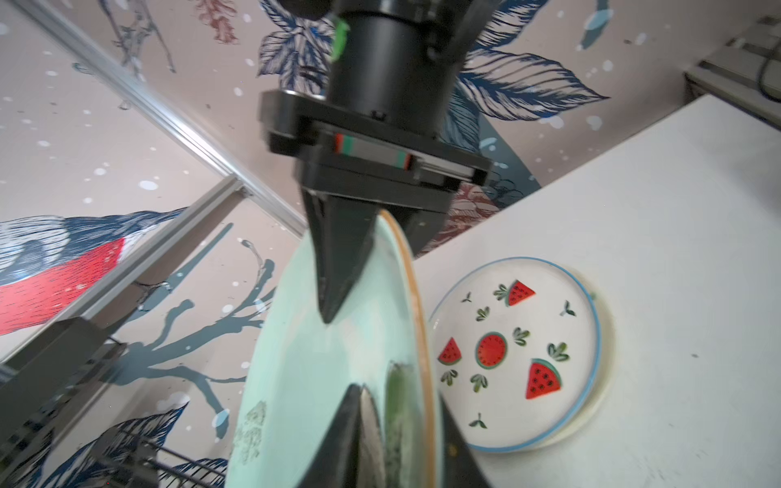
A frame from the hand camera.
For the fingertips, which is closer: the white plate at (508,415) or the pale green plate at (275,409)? the pale green plate
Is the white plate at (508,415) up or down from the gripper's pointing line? down
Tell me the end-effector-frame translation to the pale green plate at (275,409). left: 7.3 cm, down: 8.5 cm, forward: 5.3 cm
